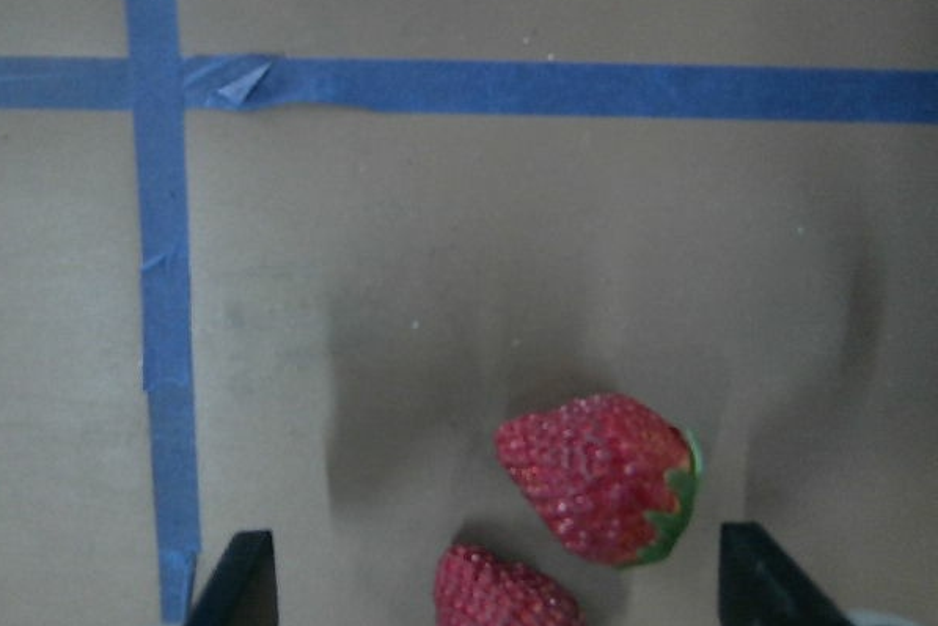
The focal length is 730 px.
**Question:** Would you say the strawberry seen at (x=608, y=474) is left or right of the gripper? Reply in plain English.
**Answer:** Right, as far as I can tell.

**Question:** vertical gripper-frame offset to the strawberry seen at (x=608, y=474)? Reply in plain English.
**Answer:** Estimate: 2.6 centimeters up.

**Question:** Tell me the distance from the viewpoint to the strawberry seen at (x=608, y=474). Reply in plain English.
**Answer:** 13.1 centimeters, roughly.

